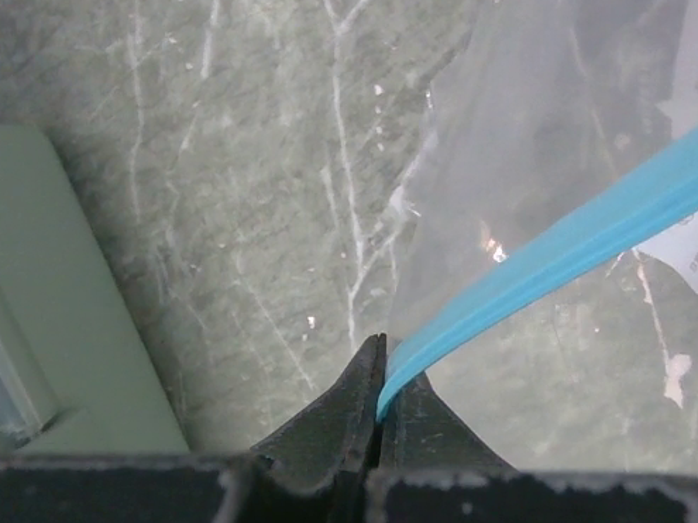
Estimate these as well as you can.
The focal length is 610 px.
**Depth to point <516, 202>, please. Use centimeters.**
31.4 cm

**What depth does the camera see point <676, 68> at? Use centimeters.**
27.2 cm

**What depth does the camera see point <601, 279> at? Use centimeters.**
31.3 cm

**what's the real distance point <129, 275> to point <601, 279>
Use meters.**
0.296 m

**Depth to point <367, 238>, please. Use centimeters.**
35.1 cm

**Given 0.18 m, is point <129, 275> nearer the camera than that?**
no

